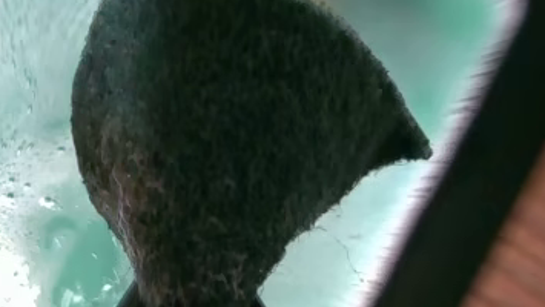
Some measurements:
* **sensor-to-pixel 14,200 distance (centimeters):** 15.9
* **range to the dark sponge at 224,120 (centimeters):** 8.0
* **range to pixel 364,267 (centimeters):** 20.3
* **camera distance difference pixel 476,298 vs pixel 413,25 (centimeters):** 3.1
* **distance from camera to pixel 298,143 (centimeters):** 8.4
* **camera range to pixel 59,63 (centimeters):** 15.6
* **estimated depth of pixel 34,122 (centimeters):** 15.7
